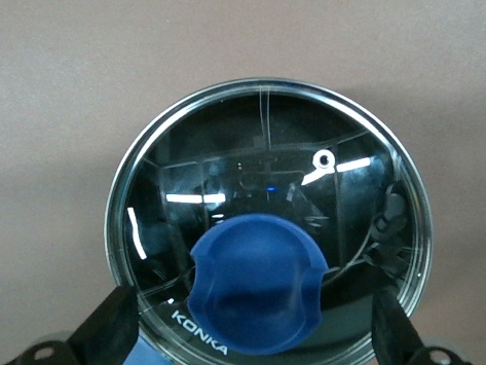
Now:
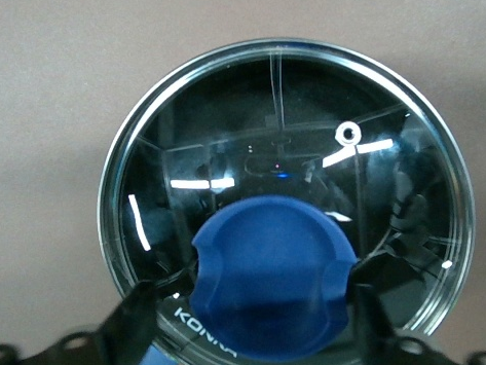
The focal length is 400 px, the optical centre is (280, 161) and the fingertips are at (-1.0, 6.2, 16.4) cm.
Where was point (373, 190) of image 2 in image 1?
[345, 208]
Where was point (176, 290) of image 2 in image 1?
[170, 296]
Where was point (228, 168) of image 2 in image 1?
[221, 188]
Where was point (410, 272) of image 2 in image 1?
[386, 279]
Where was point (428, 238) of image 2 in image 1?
[402, 248]
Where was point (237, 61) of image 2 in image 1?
[230, 96]
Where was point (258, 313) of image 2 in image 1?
[245, 314]
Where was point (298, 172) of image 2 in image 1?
[283, 188]
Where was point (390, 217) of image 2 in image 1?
[369, 229]
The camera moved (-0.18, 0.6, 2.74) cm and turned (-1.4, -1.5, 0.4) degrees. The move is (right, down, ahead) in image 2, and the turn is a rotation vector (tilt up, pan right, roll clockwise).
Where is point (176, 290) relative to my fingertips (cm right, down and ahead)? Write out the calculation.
Same point in image 1: (170, 296)
Lens distortion: small
Corrected for the turn = (170, 296) rotated by (1.4, 1.5, -0.4) degrees = (183, 285)
Parallax in x = 183 - 176 = 7 px, too small to triangulate
Depth by eye ≈ 18.9 cm
Right of the camera = (x - centre x) × depth / focal length = (176 - 280) × 18.9 / 400 = -4.9 cm
Down from the camera = (y - centre y) × depth / focal length = (290 - 161) × 18.9 / 400 = 6.1 cm
Offset = (right, down, depth) - fingertips = (-4.9, 6.1, 18.9) - (-1.0, 6.2, 16.4) = (-3.9, -0.1, 2.5) cm
Would the fingertips close on that exact spot? no
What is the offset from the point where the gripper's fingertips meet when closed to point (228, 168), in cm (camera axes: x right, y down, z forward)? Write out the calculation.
Same point in image 1: (221, 188)
Lens distortion: small, but the parallax is too slight for a reliable depth
Depth by eye ≈ 17.2 cm
Right of the camera = (x - centre x) × depth / focal length = (228 - 280) × 17.2 / 400 = -2.2 cm
Down from the camera = (y - centre y) × depth / focal length = (168 - 161) × 17.2 / 400 = 0.3 cm
Offset = (right, down, depth) - fingertips = (-2.2, 0.3, 17.2) - (-1.0, 6.2, 16.4) = (-1.2, -5.9, 0.8) cm
Would the fingertips close on that exact spot? no
